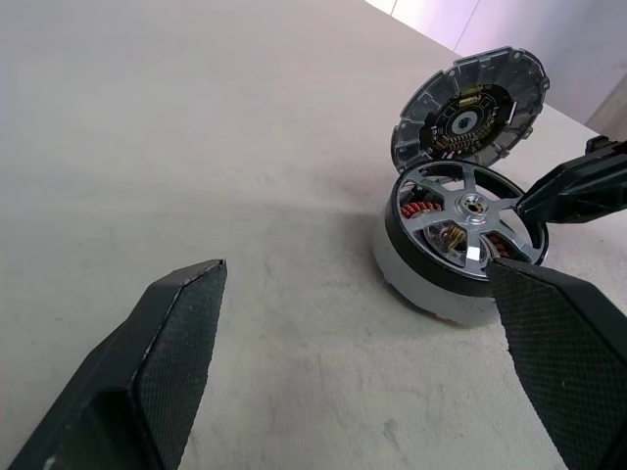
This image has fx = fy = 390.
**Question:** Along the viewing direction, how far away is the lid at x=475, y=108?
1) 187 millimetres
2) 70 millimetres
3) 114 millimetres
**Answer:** 1)

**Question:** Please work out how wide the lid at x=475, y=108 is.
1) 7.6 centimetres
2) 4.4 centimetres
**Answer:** 1)

